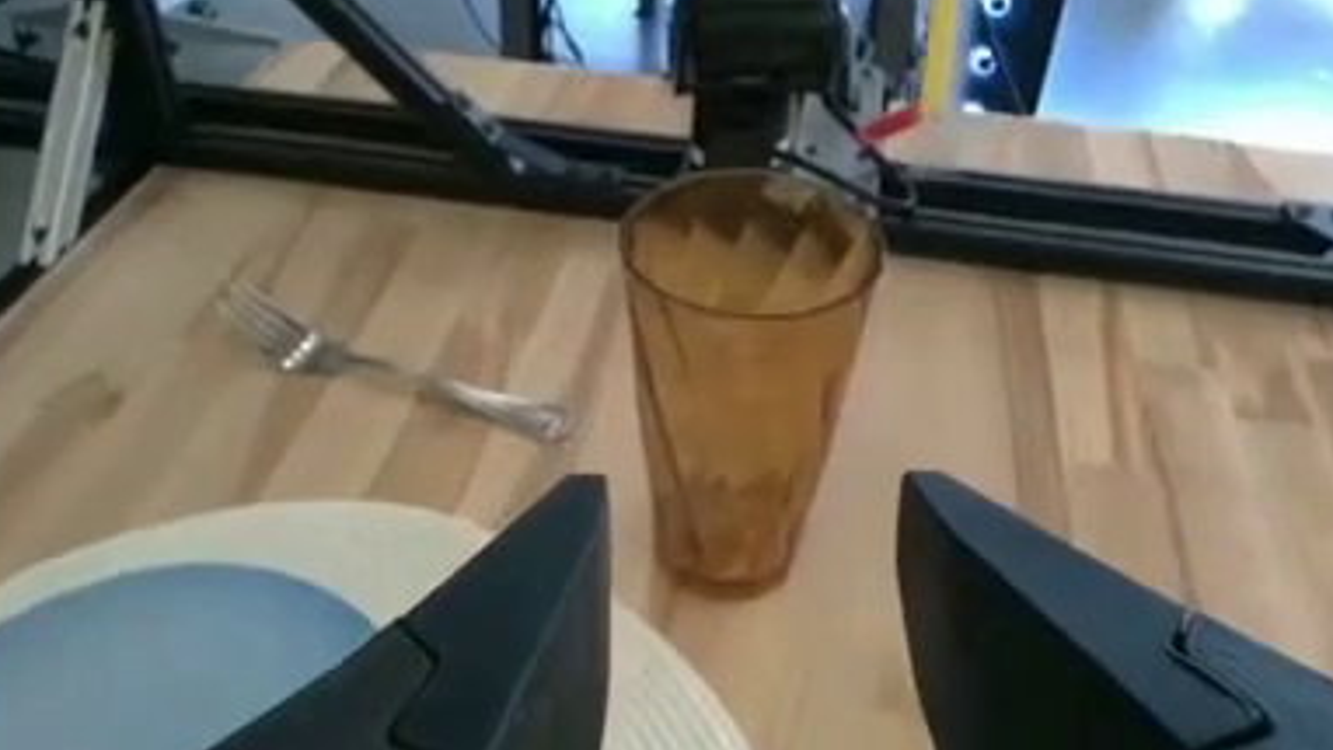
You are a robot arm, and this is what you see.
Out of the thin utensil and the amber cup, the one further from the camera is the thin utensil.
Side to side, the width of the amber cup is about 71 mm.
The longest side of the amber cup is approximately 167 mm.
